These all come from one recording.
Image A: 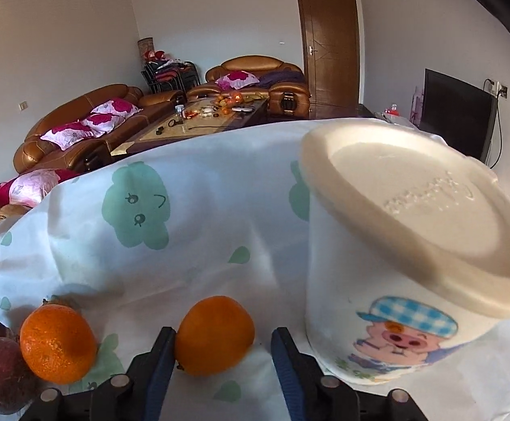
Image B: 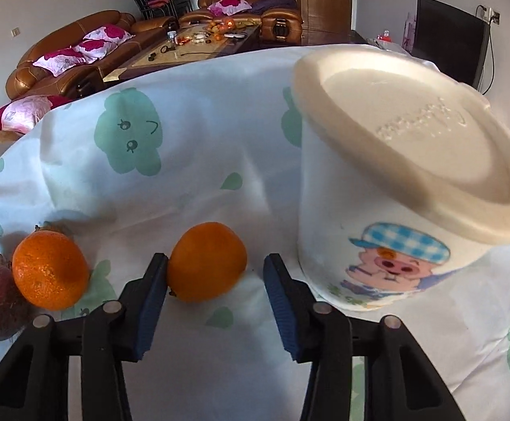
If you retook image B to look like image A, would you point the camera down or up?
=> Up
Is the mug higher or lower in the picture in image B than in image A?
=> Higher
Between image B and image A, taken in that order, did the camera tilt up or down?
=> Up
